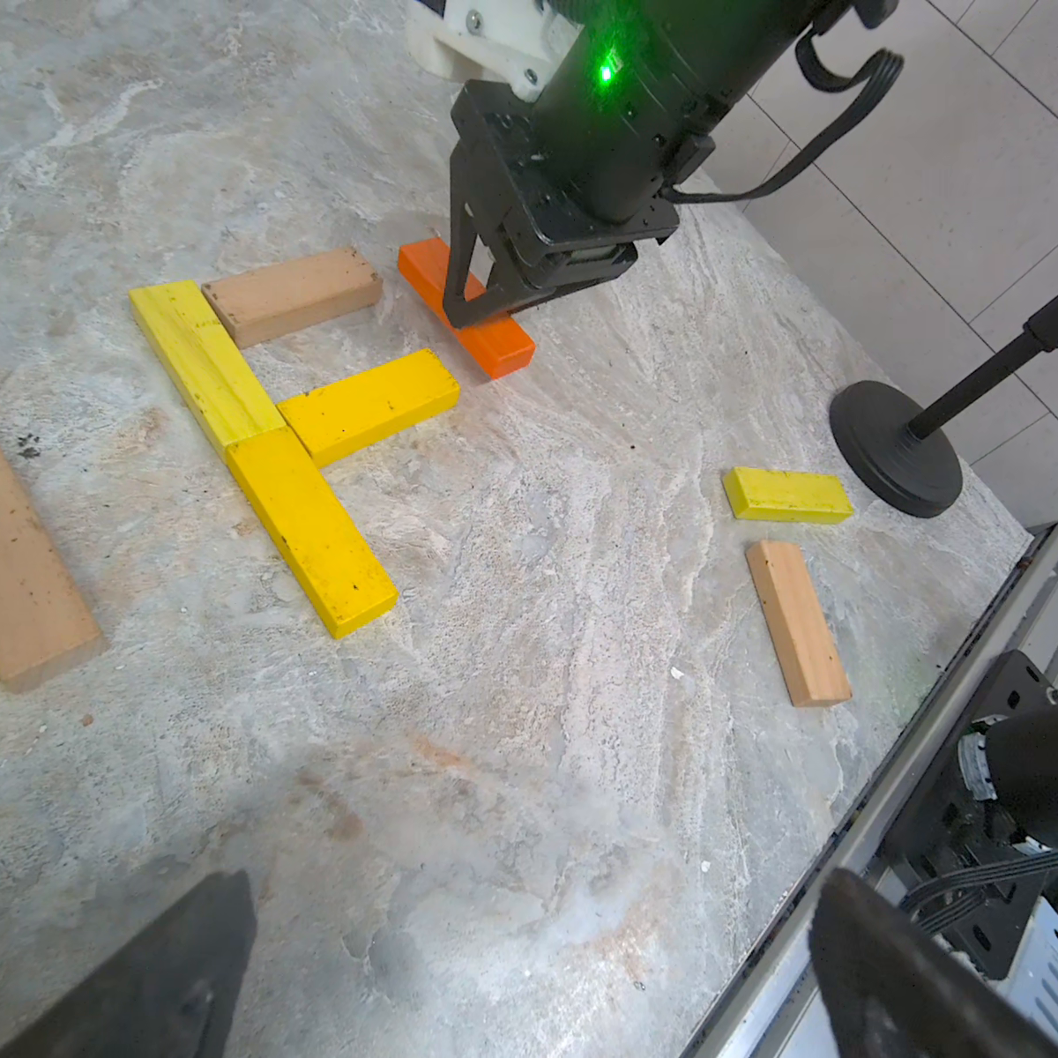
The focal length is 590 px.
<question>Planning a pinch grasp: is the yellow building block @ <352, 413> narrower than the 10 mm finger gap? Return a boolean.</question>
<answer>False</answer>
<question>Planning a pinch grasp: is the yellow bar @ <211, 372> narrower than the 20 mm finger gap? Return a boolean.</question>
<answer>False</answer>
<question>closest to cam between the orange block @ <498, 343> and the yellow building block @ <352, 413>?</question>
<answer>yellow building block</answer>
